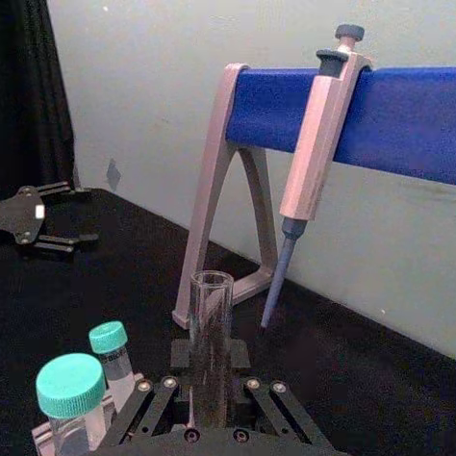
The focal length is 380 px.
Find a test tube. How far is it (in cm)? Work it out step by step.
Position in the image: (70, 384)
Opposite edges: (43, 412), (100, 402)
Span in pixels = sqrt((100 - 43)**2 + (412 - 402)**2) = 58 px
Physical span ~ 2.9 cm
Depth = focal length * physical span / span in pixels = 380 * 2.9 / 58 = 19.0 cm
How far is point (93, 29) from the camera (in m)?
0.75
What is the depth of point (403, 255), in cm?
38.7
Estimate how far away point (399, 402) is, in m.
0.32
